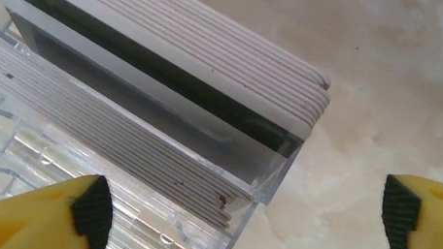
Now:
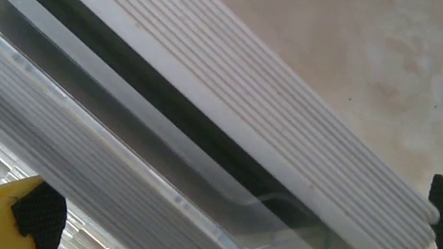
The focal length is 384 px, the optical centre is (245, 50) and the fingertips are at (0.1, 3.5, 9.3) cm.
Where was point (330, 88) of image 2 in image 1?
[336, 43]
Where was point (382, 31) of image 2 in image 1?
out of view
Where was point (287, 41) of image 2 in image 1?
[283, 12]
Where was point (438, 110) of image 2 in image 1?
out of view
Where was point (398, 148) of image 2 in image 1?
[420, 84]
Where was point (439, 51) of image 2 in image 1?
out of view
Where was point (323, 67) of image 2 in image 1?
[324, 25]
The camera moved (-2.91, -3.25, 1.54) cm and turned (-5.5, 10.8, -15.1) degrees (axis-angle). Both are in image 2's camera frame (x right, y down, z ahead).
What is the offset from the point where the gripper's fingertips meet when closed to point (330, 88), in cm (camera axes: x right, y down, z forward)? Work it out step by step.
In image 1: (336, 43)
Lens distortion: small
With the camera's turn undone = (336, 43) rotated by (5.5, -10.8, 15.1) degrees = (266, 21)
Disparity in y = 21 − 88 = -67 px
Pixels from centre = 21 − 50 = -29 px
Depth = (focal length × move down − pixels from centre × move ahead) ÷ disparity = (384 × (-3.25) − (-29) × 1.54) ÷ (-67) = (-1248 − (-44.66)) ÷ (-67) = -1203.34 ÷ (-67) = 18.0 cm
Right of the camera = (x − centre x) × depth ÷ focal length = (330 − 245) × 18.0 ÷ 384 = 4.0 cm
Down from the camera = (y − centre y) × depth ÷ focal length = (88 − 50) × 18.0 ÷ 384 = 1.8 cm
From the fingertips = (right, down, depth) − fingertips = (4.0, 1.8, 18.0) − (0.1, 3.5, 9.3) = (3.9, -1.7, 8.7) cm
Between the fingers? no
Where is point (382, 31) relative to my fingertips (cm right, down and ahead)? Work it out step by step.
In image 1: out of view, so can't triangulate
Depth ≈ 18.5 cm
Right of the camera = (x − centre x) × depth ÷ focal length = (382 − 245) × 18.5 ÷ 384 = 6.6 cm
Down from the camera = (y − centre y) × depth ÷ focal length = (31 − 50) × 18.5 ÷ 384 = -0.9 cm
From the fingertips = (right, down, depth) − fingertips = (6.6, -0.9, 18.5) − (0.1, 3.5, 9.3) = (6.5, -4.4, 9.2) cm
Between the fingers? no
